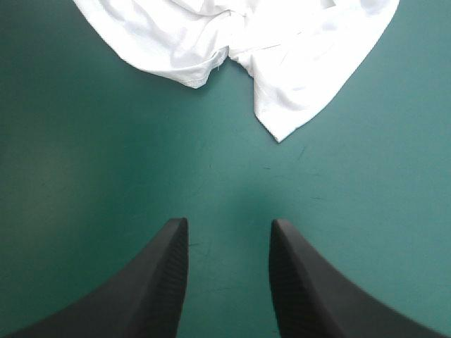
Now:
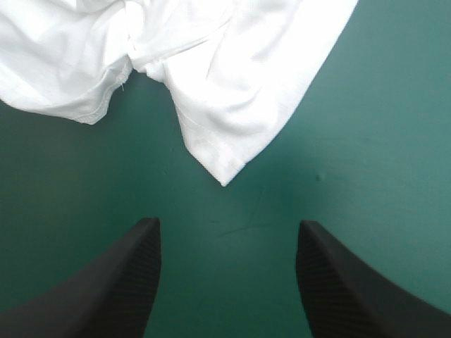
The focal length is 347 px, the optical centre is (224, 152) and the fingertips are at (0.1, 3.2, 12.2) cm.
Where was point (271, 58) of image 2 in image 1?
[324, 59]
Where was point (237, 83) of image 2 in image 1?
[298, 73]
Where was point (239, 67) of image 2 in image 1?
[301, 63]
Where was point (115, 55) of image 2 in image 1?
[221, 45]
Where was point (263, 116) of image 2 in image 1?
[311, 98]
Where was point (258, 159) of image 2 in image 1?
[303, 127]
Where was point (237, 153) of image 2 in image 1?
[290, 121]
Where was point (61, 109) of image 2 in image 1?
[180, 72]
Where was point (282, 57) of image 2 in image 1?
[332, 59]
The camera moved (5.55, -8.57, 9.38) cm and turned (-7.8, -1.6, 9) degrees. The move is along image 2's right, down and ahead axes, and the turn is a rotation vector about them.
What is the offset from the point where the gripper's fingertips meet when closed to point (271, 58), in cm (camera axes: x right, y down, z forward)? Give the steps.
Same point in image 1: (324, 59)
Lens distortion: small
With the camera's turn undone = (324, 59) rotated by (7.8, 1.6, -9) degrees = (319, -11)
Disparity in y = -11 − 58 = -69 px
Pixels from centre = -11 − 152 = -163 px
Depth = (focal length × move down − pixels from centre × move ahead) / disparity = (347 × (-8.57) − (-163) × 9.38) / (-69) = (-2973.79 − (-1528.94)) / (-69) = -1444.85 / (-69) = 20.9 cm
Right of the camera = (x − centre x) × depth / focal length = (271 − 224) × 20.9 / 347 = 2.8 cm
Down from the camera = (y − centre y) × depth / focal length = (58 − 152) × 20.9 / 347 = -5.7 cm
From the fingertips = (right, down, depth) − fingertips = (2.8, -5.7, 20.9) − (0.1, 3.2, 12.2) = (2.7, -8.9, 8.7) cm
Would the fingertips close on that exact spot? no
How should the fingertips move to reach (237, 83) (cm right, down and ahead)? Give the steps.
Same point in image 1: (298, 73)
Lens distortion: small
With the camera's turn undone = (298, 73) rotated by (7.8, 1.6, -9) degrees = (294, 9)
Disparity in y = 9 − 83 = -74 px
Pixels from centre = 9 − 152 = -143 px
Depth = (focal length × move down − pixels from centre × move ahead) / disparity = (347 × (-8.57) − (-143) × 9.38) / (-74) = (-2973.79 − (-1341.34)) / (-74) = -1632.45 / (-74) = 22.1 cm
Right of the camera = (x − centre x) × depth / focal length = (237 − 224) × 22.1 / 347 = 0.8 cm
Down from the camera = (y − centre y) × depth / focal length = (83 − 152) × 22.1 / 347 = -4.4 cm
From the fingertips = (right, down, depth) − fingertips = (0.8, -4.4, 22.1) − (0.1, 3.2, 12.2) = (0.7, -7.6, 9.9) cm
Would the fingertips close on that exact spot? no
